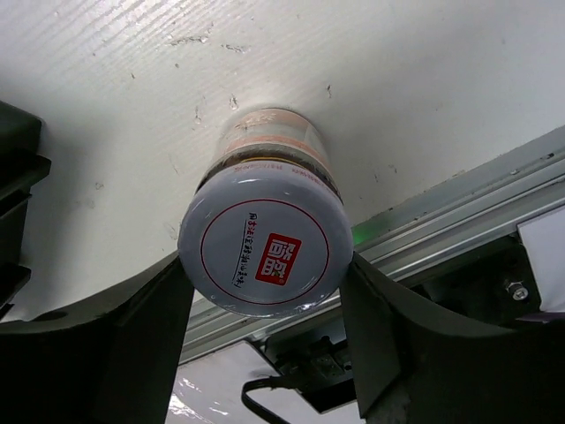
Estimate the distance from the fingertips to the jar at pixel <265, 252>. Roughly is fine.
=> 28 mm
